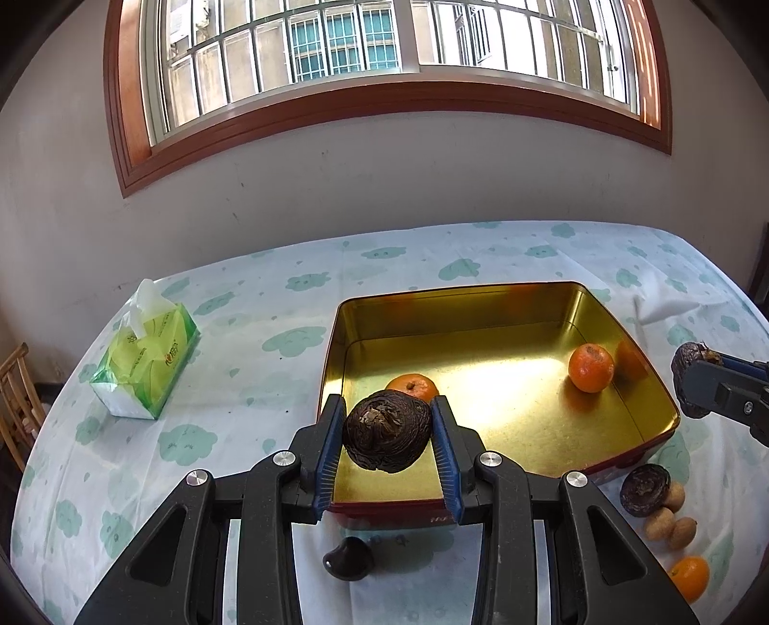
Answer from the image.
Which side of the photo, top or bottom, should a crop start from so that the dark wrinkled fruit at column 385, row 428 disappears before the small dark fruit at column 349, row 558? top
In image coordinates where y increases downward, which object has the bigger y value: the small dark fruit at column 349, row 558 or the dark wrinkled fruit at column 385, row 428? the small dark fruit
